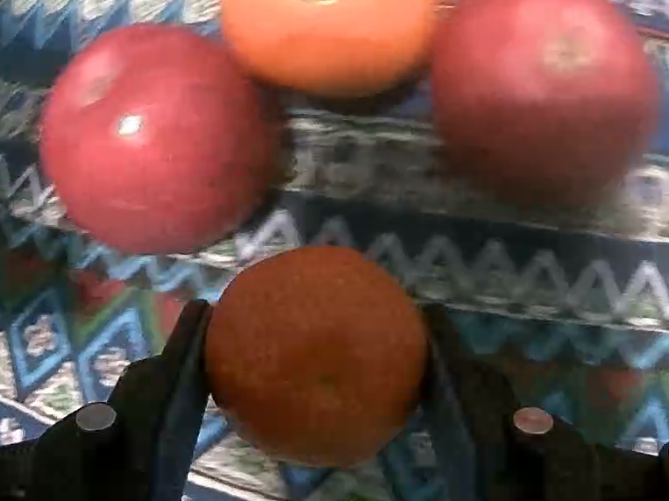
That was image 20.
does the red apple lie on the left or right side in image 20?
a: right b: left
b
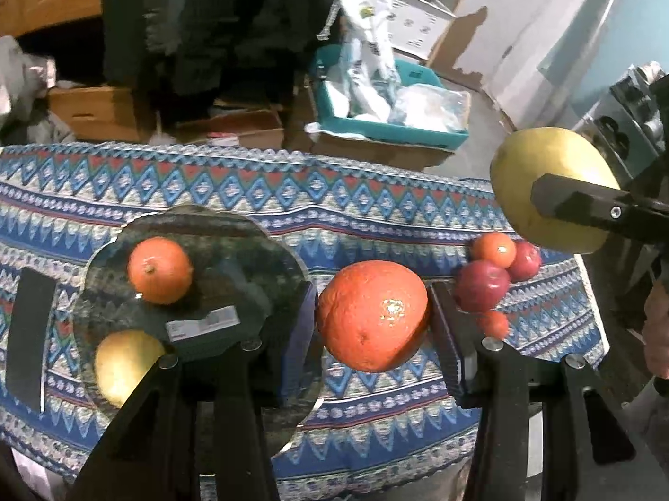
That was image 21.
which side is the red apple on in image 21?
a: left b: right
b
